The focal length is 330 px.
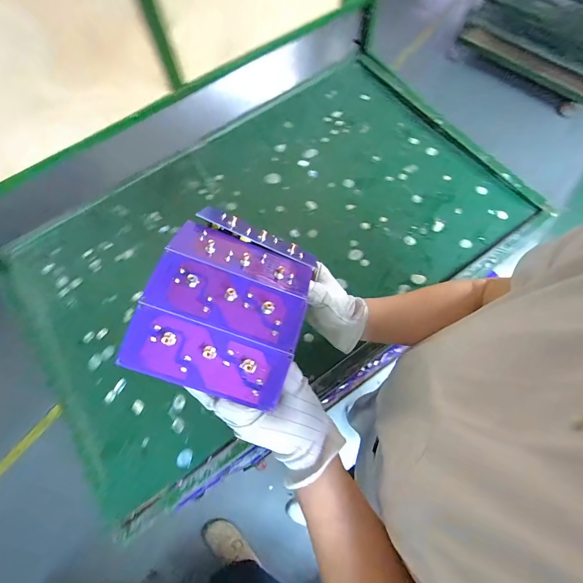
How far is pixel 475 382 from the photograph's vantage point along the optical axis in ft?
0.840

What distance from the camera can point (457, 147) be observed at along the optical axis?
639 mm

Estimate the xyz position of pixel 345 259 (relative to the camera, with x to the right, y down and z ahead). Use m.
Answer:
(0.093, -0.057, 0.567)

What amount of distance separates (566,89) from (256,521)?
2.727 meters

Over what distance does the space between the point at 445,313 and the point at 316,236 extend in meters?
0.264

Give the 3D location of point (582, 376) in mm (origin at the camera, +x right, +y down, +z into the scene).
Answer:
(185, 54, 208)

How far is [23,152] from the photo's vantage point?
0.480m

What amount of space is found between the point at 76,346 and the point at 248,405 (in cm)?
40.8

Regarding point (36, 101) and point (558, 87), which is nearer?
point (36, 101)

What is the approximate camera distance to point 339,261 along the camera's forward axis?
22.21 inches

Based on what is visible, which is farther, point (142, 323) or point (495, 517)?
point (142, 323)

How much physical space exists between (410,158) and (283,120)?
0.903ft

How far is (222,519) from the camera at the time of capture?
4.025ft

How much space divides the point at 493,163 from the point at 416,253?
0.762ft

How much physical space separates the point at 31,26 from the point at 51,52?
32 mm

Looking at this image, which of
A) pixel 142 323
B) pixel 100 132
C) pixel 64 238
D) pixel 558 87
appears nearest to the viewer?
pixel 142 323

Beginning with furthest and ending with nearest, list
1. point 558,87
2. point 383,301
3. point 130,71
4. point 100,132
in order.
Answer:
point 558,87 → point 100,132 → point 130,71 → point 383,301

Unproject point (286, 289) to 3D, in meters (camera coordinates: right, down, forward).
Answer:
(-0.004, -0.003, 0.314)

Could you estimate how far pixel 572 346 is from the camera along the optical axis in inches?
8.69

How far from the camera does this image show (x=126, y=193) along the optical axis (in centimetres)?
63.0

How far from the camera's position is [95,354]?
533 mm

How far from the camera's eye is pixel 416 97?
669 mm

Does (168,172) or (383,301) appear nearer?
(383,301)
